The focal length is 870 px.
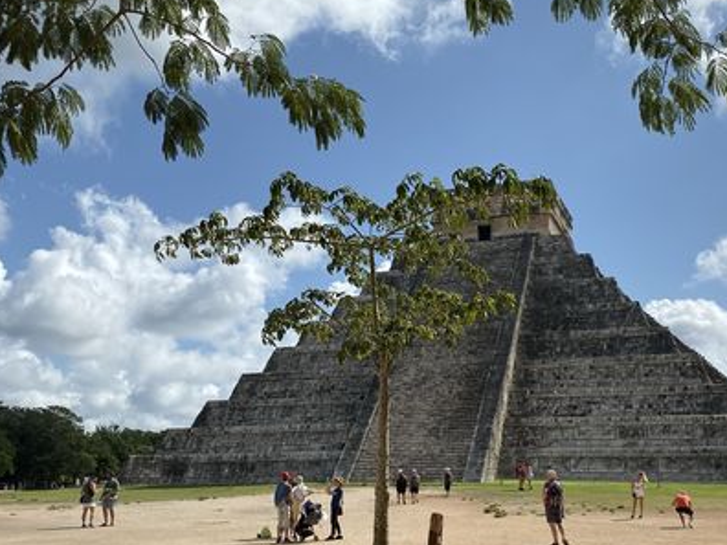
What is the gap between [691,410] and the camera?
30.4m

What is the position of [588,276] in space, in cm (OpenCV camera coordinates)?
(1063, 17, 4069)

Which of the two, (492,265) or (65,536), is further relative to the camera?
(492,265)

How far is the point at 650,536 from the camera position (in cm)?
1436

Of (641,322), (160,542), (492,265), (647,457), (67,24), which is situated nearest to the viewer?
(67,24)

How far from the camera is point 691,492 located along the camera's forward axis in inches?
1000

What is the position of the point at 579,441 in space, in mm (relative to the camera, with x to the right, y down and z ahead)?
(7953, 6230, 31459)

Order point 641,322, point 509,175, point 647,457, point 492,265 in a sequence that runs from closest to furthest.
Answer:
point 509,175, point 647,457, point 641,322, point 492,265

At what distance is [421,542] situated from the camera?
14.4 m

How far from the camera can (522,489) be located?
2646 cm

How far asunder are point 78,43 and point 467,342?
35.2m

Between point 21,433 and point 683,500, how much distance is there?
2843 inches

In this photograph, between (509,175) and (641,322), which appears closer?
(509,175)

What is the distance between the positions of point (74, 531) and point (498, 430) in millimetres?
18457

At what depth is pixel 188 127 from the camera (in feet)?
14.5

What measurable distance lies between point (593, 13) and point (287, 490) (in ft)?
40.3

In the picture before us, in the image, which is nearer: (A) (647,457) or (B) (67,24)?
(B) (67,24)

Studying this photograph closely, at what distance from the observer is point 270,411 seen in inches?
1508

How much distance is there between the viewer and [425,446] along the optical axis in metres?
33.1

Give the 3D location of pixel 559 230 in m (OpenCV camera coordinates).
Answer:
(10.81, -2.33, 47.86)

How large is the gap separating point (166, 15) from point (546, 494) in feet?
34.7

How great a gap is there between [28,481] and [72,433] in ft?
20.2

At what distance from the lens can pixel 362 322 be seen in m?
7.12
